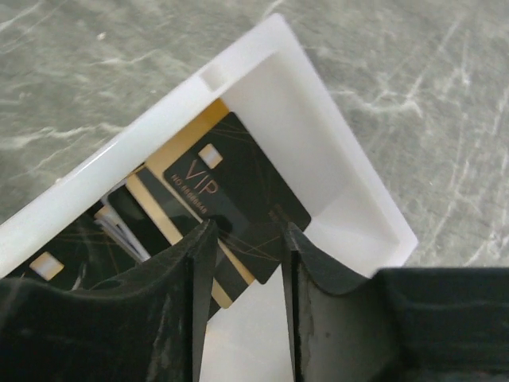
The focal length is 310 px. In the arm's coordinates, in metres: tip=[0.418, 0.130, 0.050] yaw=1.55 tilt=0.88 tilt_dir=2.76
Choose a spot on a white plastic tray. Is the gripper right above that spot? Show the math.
White plastic tray: pixel (312, 143)
Spot straight below the gripper: (239, 217)
Gap right in the image ~ 0.022 m
Gap up in the image ~ 0.038 m
Image right, in the arm's axes = (cos(yaw), sin(yaw)) = (cos(1.55), sin(1.55)) = (0.021, 1.000)
Image up, in the arm's axes = (-sin(yaw), cos(yaw)) = (-1.000, 0.021)
Move = gap right * image right + gap up * image up = 0.022 * (0.021, 1.000) + 0.038 * (-1.000, 0.021) = (-0.038, 0.023) m
Target = tip + move = (0.418, 0.130) + (-0.038, 0.023) = (0.380, 0.153) m
Length of the move = sqrt((-0.038)**2 + 0.023**2) = 0.044 m
Lined up (within 0.02 m)? 0.044 >= 0.02, so no
